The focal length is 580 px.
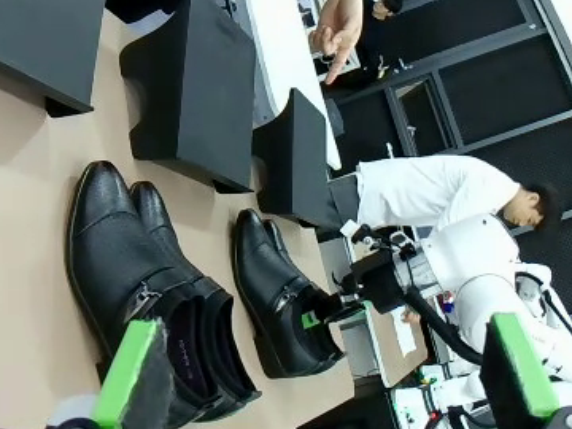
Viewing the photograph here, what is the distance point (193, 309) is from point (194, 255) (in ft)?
0.717

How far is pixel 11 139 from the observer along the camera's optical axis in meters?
0.491

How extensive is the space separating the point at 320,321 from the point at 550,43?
388.5 cm

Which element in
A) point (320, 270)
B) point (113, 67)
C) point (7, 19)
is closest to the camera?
point (7, 19)

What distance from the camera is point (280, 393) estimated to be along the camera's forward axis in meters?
0.879

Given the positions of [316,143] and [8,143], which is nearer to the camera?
[8,143]

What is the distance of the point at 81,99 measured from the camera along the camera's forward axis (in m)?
0.502

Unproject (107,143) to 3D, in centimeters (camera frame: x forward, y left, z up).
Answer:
(64.5, 20.8, 7.9)

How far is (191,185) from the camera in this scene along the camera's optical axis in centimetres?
82.2

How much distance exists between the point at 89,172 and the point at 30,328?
17.5cm

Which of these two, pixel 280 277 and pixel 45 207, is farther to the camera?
pixel 280 277

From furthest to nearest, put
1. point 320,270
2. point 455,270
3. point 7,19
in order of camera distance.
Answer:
1. point 320,270
2. point 455,270
3. point 7,19

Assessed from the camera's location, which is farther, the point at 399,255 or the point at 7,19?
the point at 399,255

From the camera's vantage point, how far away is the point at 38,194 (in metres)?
0.510

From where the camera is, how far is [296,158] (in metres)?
1.068

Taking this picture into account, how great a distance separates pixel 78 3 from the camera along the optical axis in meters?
0.501

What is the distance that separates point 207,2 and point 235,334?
464mm

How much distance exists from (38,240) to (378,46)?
4367mm

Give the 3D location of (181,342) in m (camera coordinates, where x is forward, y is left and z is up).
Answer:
(0.546, 0.102, -0.124)

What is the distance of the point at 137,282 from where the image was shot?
1.676 feet

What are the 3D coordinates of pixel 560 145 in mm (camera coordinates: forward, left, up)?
(3902, -2019, 491)

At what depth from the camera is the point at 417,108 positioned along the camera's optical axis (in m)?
4.383

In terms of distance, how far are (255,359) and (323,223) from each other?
0.417m
